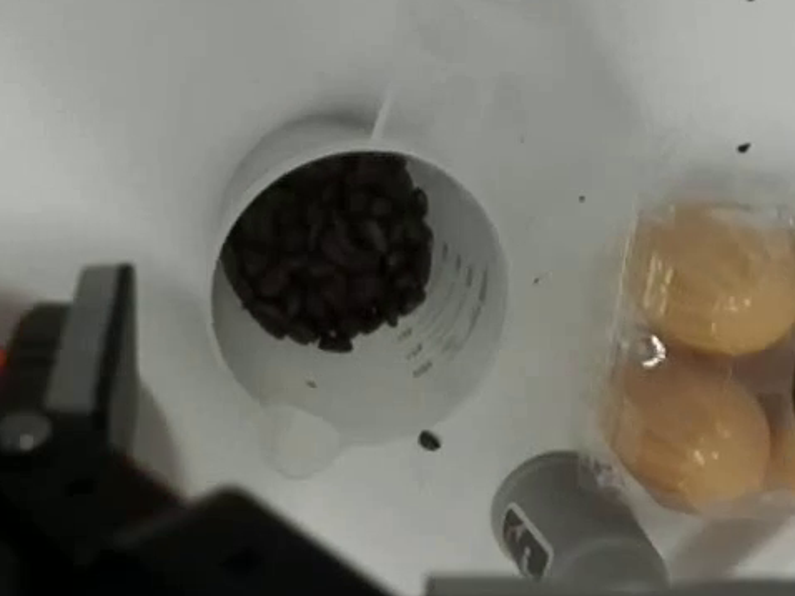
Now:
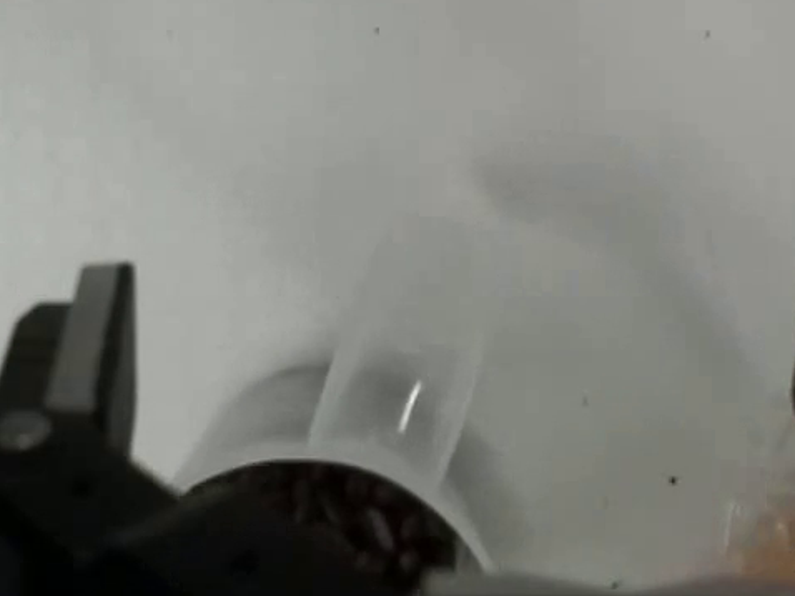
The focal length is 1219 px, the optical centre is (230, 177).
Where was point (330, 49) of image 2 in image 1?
out of view
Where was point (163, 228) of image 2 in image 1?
[196, 8]
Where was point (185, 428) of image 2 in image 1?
[209, 174]
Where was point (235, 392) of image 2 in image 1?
[250, 143]
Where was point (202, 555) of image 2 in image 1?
on the gripper
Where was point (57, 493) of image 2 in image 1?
on the gripper
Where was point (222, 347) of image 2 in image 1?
[241, 106]
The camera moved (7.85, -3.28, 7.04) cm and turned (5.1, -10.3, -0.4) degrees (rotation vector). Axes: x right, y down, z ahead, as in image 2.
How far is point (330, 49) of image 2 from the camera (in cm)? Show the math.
Same point in image 1: out of view, so can't triangulate
Estimated depth ≈ 31.3 cm
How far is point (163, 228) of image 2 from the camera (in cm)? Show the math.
Same point in image 1: (196, 8)
Lens distortion: small
Corrected for the turn = (196, 8) rotated by (-5.1, 10.3, 0.4) degrees = (417, 117)
Shift in x = 417 - 163 = 254 px
Pixels from centre = 417 - 230 = 187 px
Depth = (focal length × move right - pixels from centre × move ahead) / shift = (1219 × 7.85 - 187 × 7.04) / 254 = (9569.15 - 1316.48) / 254 = 8252.67 / 254 = 32.5 cm
